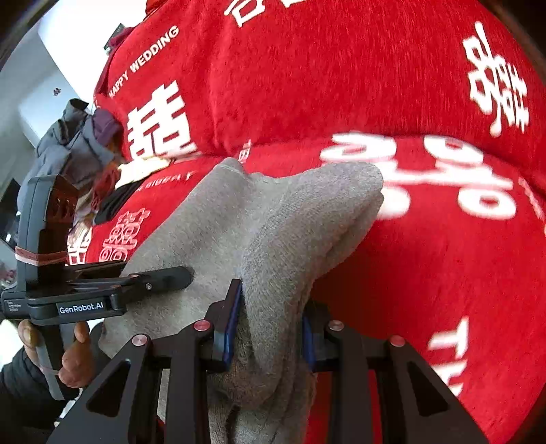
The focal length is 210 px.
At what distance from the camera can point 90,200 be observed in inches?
22.67

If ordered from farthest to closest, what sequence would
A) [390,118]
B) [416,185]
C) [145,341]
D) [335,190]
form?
1. [390,118]
2. [416,185]
3. [335,190]
4. [145,341]

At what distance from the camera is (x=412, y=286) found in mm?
162

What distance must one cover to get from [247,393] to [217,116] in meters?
0.517

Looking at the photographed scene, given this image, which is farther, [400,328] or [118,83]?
[118,83]

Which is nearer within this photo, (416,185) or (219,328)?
(219,328)

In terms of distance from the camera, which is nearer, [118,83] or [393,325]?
[393,325]

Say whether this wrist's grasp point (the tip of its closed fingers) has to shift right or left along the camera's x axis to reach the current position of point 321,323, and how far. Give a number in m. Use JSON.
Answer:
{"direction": "right", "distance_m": 0.021}

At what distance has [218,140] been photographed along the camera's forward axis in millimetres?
506

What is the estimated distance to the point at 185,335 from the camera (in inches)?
2.75

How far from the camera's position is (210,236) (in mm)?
177

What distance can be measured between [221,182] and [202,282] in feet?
0.341

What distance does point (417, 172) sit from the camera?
24.8cm

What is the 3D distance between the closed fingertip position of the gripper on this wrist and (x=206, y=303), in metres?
0.048

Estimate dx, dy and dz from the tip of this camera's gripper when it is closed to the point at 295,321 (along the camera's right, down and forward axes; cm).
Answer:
(1.2, 0.6, -3.4)

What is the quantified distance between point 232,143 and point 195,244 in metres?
0.396

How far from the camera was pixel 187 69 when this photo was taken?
39.2cm

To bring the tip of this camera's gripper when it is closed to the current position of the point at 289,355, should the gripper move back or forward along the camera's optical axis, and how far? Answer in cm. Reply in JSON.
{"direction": "back", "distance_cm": 4.2}

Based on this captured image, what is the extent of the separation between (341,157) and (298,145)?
10.9cm

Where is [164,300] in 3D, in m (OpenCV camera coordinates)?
(-0.084, 0.054, 0.150)

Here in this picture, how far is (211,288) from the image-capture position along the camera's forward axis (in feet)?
0.476

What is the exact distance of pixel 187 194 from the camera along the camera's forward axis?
490mm

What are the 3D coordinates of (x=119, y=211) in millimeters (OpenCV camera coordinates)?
(-491, -70, 565)

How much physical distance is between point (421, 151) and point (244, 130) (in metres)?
0.369

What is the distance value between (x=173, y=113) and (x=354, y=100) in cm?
48.7

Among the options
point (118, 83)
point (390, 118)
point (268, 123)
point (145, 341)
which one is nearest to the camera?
point (145, 341)

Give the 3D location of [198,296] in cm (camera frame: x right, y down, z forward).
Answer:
(-5.2, 4.7, 14.6)
